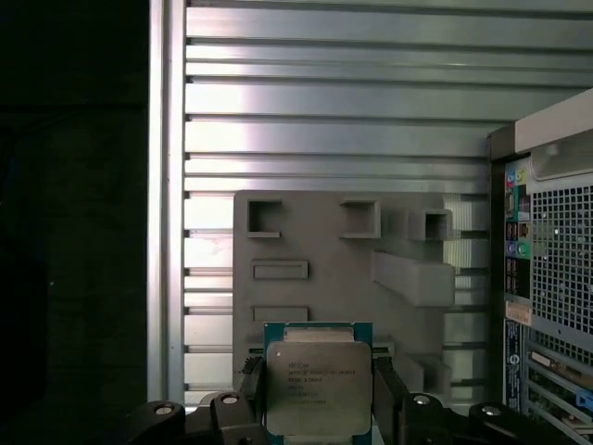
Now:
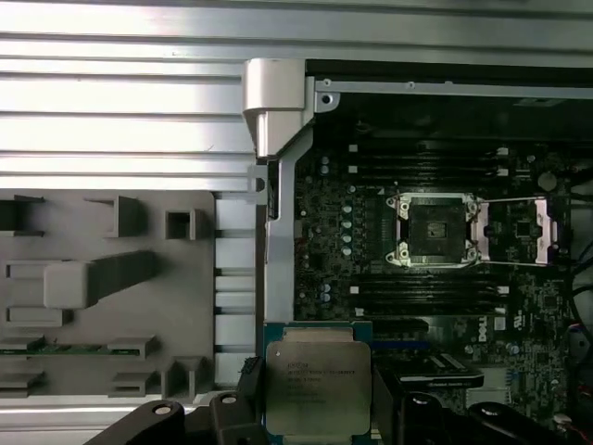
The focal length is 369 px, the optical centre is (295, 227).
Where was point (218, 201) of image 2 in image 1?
[448, 202]
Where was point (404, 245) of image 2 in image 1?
out of view
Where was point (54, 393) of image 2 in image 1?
hidden
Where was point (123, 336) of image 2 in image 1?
hidden
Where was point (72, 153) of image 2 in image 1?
[307, 153]
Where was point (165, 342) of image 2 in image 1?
[397, 340]
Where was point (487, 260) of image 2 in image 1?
out of view
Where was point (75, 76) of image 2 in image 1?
[310, 77]
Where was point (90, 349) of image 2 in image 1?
hidden
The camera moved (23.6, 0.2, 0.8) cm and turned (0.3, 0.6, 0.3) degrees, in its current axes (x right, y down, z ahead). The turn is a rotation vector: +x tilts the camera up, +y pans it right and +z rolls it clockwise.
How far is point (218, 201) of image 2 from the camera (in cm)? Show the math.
Same point in image 1: (448, 202)
Lens distortion: small
Without the rotation = (448, 202) rotated by (-0.3, -0.6, -0.3) degrees = (443, 203)
Disparity in x = 443 - 218 = 225 px
Pixels from centre = 443 - 295 = 148 px
Depth = (focal length * move right - pixels from centre * move ahead) / disparity = (369 * 23.6 - 148 * 0.8) / 225 = (8708.4 - 118.4) / 225 = 8590 / 225 = 38.2 cm
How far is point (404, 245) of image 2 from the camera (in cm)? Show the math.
Same point in image 1: out of view, so can't triangulate
Depth ≈ 36.6 cm
